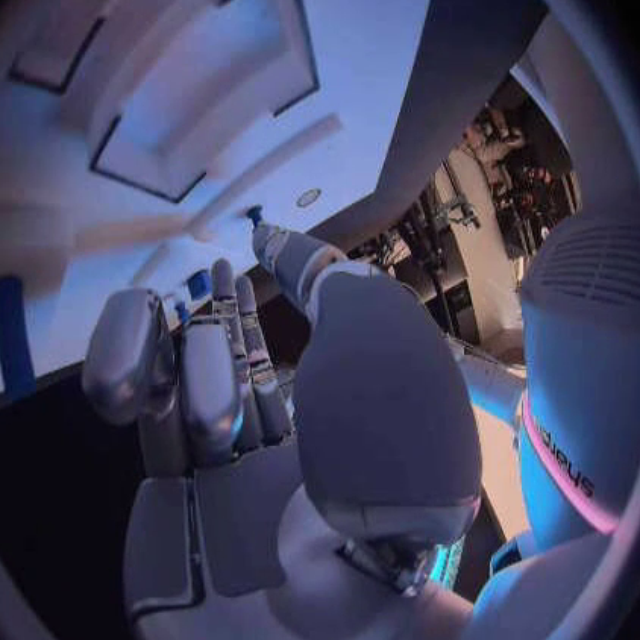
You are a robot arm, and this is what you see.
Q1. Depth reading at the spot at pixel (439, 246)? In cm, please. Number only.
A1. 58.5

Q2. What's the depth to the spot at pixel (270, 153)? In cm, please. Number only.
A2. 9.6

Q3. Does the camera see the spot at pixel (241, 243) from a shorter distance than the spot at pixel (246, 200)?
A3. no

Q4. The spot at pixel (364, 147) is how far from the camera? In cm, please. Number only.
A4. 13.6

